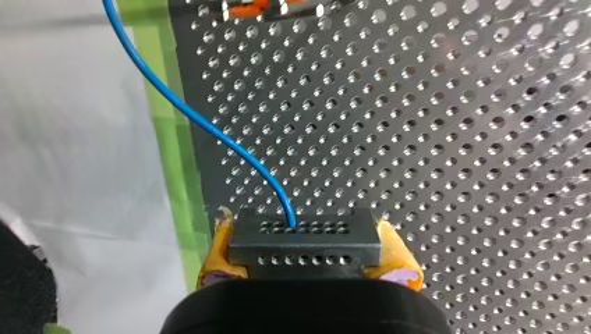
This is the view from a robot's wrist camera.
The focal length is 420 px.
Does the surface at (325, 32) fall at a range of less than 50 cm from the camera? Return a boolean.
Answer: True
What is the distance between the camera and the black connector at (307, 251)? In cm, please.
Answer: Its depth is about 11.1 cm.
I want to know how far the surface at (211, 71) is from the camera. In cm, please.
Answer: Roughly 36.1 cm from the viewpoint.
